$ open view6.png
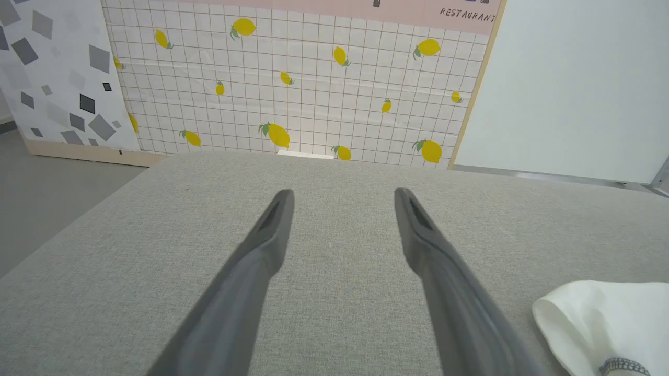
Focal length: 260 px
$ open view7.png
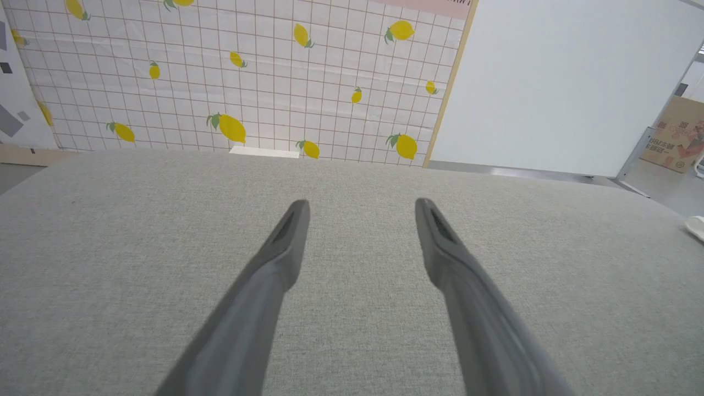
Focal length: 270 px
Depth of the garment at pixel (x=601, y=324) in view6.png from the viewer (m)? 0.207
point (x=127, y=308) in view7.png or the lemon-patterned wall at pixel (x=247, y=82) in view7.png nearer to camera point (x=127, y=308) in view7.png
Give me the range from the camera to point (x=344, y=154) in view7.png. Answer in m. 0.963
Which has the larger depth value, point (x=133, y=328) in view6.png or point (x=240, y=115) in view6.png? point (x=240, y=115) in view6.png
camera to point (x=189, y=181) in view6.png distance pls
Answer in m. 0.390
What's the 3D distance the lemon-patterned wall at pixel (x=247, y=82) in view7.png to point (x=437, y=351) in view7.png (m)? 0.850
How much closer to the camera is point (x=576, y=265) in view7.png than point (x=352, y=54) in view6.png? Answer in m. 0.559
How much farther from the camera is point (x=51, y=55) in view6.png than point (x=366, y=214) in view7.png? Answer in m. 0.544
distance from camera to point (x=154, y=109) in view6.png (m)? 0.963
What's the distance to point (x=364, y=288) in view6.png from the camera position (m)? 0.244
